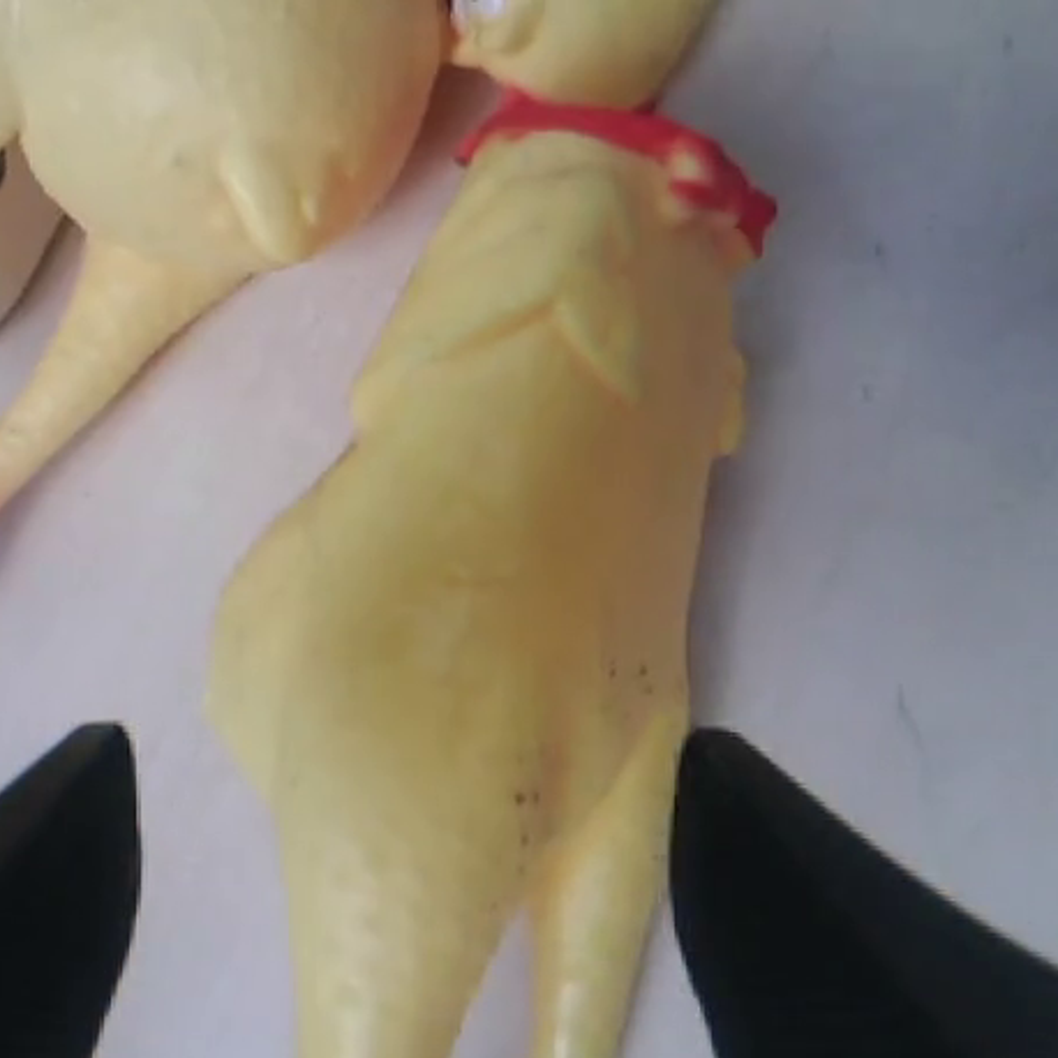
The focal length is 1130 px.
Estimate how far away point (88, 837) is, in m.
0.10
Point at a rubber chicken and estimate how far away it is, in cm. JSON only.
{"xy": [449, 691], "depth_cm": 14.6}
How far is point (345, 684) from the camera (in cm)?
14.9
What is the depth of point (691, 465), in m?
0.18
